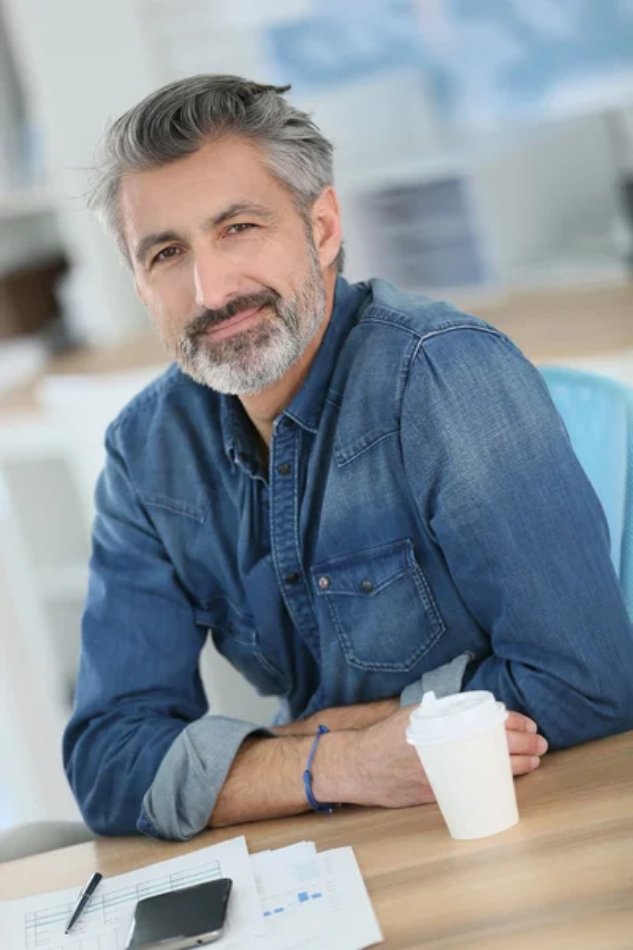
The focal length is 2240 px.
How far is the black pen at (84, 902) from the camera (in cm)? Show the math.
Opposite edges: (100, 872), (64, 933)
Real size parallel to the image plane ≈ 6.1 cm
Apparent size = sqrt((100 - 64)^2 + (933 - 872)^2) = 71 px
Distance from the camera = focal length * real size / apparent size = 2240 * 6.1 / 71 = 192.5 cm
